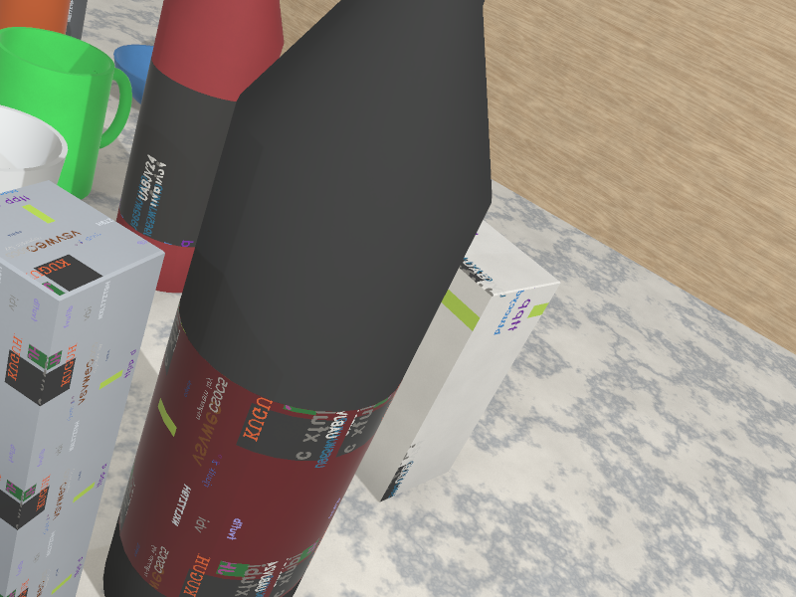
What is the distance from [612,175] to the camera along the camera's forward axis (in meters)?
2.76

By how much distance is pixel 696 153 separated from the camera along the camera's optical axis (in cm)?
258.6

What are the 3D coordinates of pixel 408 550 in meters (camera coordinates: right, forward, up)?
(0.006, 0.416, -0.143)

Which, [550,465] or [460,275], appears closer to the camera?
[460,275]

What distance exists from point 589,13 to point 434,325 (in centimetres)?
259.0

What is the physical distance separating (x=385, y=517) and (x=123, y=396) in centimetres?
22.9

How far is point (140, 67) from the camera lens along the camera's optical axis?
79.3 centimetres

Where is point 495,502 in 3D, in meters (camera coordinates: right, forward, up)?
(0.063, 0.475, -0.132)

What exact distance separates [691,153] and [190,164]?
246.2 cm

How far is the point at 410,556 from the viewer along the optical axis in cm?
41.3

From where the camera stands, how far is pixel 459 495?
1.538 ft

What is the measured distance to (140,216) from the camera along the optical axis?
49.5 centimetres

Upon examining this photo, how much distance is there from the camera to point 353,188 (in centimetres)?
20.2

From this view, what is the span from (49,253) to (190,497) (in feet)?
0.38

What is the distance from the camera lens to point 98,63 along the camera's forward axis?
22.26 inches

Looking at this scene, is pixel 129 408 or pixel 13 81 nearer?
pixel 129 408

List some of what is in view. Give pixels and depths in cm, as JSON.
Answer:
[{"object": "mug", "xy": [64, 95], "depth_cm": 51.4}]

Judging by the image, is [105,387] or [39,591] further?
[39,591]
